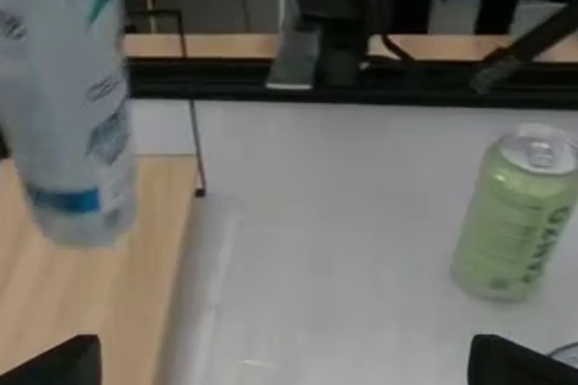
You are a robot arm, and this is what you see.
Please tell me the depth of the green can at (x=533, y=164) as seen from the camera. 359mm
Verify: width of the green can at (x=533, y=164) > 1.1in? Yep
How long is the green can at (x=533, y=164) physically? 132mm
